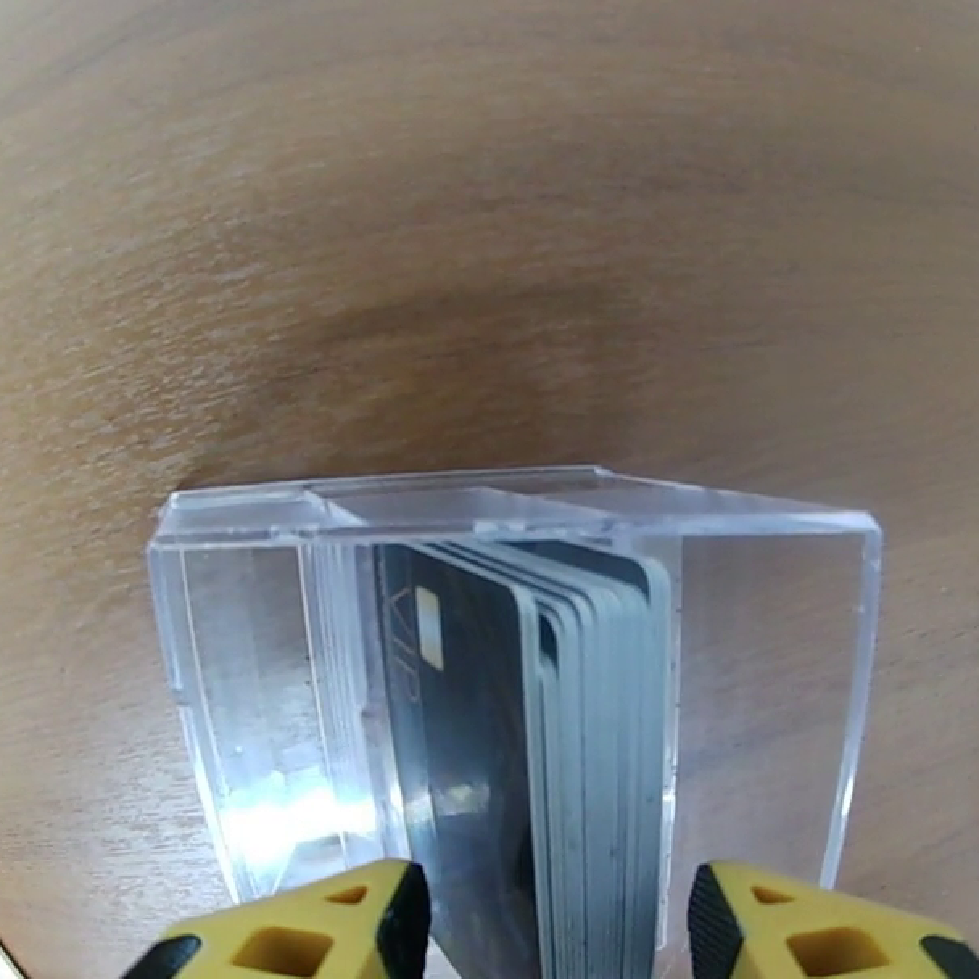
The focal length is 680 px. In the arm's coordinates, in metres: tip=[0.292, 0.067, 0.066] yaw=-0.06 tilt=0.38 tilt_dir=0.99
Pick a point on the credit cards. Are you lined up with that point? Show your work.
Credit cards: at (548, 755)
Spot straight below the gripper: (595, 873)
Error right in the image ≈ -0.008 m
Error up in the image ≈ 0.027 m
Image right, in the arm's axes = (cos(yaw), sin(yaw)) = (cos(-0.06), sin(-0.06)) = (0.998, -0.060)
Image up, in the arm's axes = (-sin(yaw), cos(yaw)) = (0.060, 0.998)
Move = error right × image right + error up × image up = -0.008 × (0.998, -0.060) + 0.027 × (0.060, 0.998) = (-0.006, 0.027) m
New position = tip + move = (0.292, 0.067) + (-0.006, 0.027) = (0.286, 0.094) m
Length of the move = √((-0.006)² + 0.027²) = 0.028 m
Lined up (within 0.02 m)? 0.028 ≥ 0.02, so no
